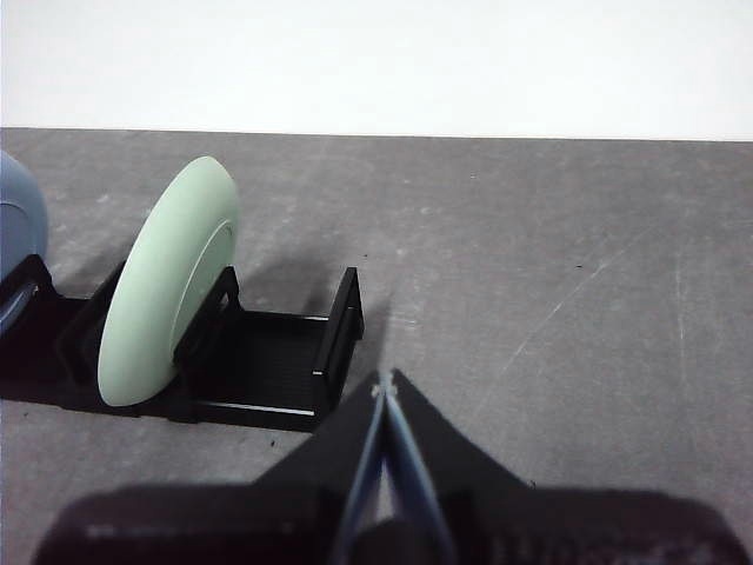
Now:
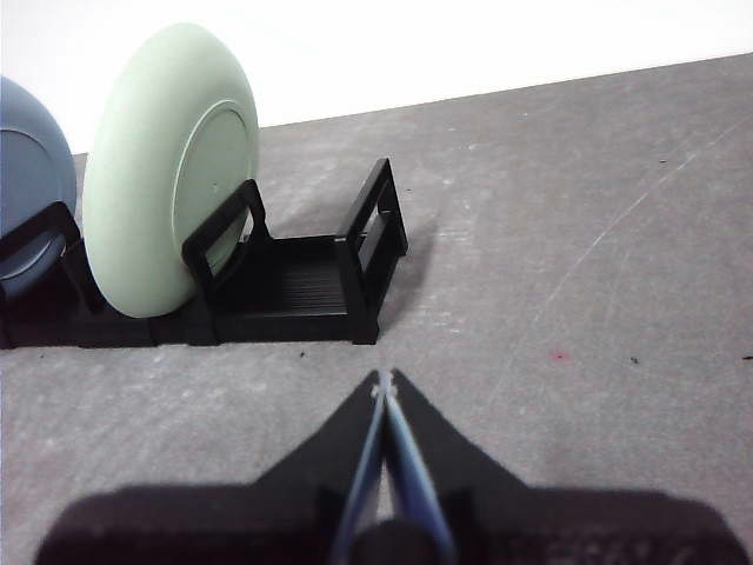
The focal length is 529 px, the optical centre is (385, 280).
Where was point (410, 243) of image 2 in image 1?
[365, 325]
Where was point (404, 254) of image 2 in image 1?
[360, 338]
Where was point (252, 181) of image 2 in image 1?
[230, 268]
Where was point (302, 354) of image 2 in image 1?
[273, 444]
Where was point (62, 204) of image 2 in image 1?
[37, 256]
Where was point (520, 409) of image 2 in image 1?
hidden
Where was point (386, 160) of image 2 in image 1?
[354, 269]
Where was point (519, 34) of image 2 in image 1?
[475, 90]
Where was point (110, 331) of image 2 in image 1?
[94, 401]
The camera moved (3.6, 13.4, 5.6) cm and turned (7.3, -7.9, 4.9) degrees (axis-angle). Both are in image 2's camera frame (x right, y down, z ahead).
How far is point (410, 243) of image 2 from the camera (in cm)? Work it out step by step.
Same point in image 1: (365, 325)
Lens distortion: small
Without the rotation = (365, 325) rotated by (-7.3, 7.9, -4.9) degrees = (445, 393)
Parallax in y = 393 - 243 = 150 px
Pixels from centre = 393 - 280 = 113 px
Depth = (focal length * move down - pixels from centre * move ahead) / parallax = (529 * 13.4 - 113 * 5.6) / 150 = (7088.6 - 632.8) / 150 = 6455.8 / 150 = 43.0 cm
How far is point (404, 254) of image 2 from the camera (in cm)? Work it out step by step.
Same point in image 1: (360, 338)
Lens distortion: small
Without the rotation = (360, 338) rotated by (-7.3, 7.9, -4.9) degrees = (442, 407)
Parallax in y = 407 - 254 = 153 px
Pixels from centre = 407 - 280 = 127 px
Depth = (focal length * move down - pixels from centre * move ahead) / parallax = (529 * 13.4 - 127 * 5.6) / 153 = (7088.6 - 711.2) / 153 = 6377.4 / 153 = 41.7 cm
